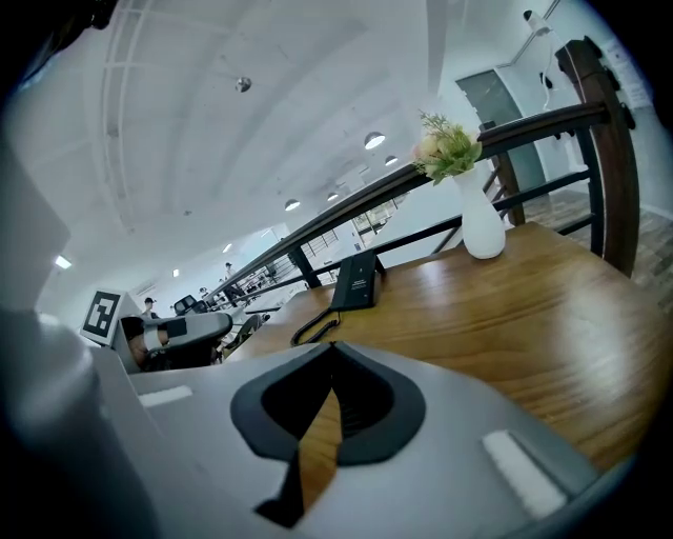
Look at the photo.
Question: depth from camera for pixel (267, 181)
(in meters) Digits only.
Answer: 5.138

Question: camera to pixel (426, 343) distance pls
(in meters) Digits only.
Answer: 0.270

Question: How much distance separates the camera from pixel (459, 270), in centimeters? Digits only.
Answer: 40.2

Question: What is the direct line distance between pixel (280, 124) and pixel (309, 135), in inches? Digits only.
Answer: 39.4

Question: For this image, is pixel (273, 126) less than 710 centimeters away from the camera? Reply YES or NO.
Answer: YES

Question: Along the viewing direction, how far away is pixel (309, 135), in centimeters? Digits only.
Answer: 398.7

